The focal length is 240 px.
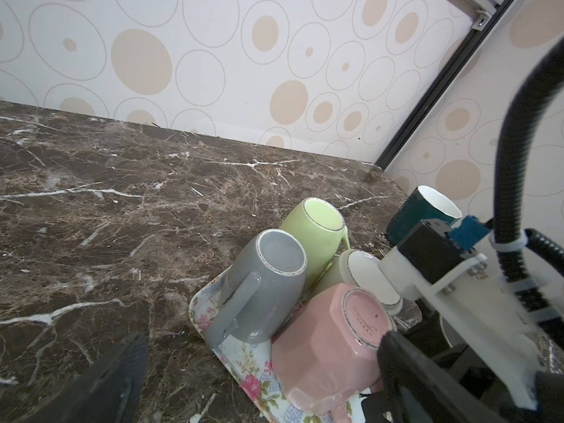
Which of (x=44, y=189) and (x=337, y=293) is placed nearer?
(x=337, y=293)

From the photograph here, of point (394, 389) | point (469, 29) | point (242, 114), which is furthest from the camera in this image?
point (469, 29)

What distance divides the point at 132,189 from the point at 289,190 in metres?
0.293

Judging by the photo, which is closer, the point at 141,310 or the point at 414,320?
the point at 141,310

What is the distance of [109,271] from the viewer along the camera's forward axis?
247mm

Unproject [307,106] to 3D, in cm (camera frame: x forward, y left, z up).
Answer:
(63.7, -6.6, 26.1)

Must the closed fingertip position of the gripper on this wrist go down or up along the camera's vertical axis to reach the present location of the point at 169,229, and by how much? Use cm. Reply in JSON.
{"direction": "up", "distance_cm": 2.8}

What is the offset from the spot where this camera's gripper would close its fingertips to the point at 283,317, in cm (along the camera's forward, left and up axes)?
(14.0, -1.0, -4.6)

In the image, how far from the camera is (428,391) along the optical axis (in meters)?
0.071

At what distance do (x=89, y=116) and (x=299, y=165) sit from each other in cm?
45.2

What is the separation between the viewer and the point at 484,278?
148mm

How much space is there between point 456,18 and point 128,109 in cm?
80.6

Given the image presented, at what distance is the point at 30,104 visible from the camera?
15.57 inches

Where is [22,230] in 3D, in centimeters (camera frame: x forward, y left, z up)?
(23.7, 28.8, -1.9)

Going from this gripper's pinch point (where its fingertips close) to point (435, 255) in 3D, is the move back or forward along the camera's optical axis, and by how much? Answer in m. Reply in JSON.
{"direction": "forward", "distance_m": 0.061}

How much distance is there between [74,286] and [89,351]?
0.066 m

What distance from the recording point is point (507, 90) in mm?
623

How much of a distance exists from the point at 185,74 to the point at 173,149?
0.156 meters

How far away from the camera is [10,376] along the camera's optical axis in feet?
0.541

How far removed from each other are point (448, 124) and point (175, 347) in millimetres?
848

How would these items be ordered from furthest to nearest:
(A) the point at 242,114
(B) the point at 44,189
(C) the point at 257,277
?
(A) the point at 242,114 → (B) the point at 44,189 → (C) the point at 257,277

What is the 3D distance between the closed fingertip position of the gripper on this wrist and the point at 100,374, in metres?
0.053

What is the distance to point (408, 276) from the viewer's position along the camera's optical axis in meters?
0.161

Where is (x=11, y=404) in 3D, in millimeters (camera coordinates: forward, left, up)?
(156, 199, -133)

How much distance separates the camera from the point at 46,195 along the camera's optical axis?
0.275 m

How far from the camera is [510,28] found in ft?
2.042

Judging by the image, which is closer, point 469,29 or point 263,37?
point 263,37
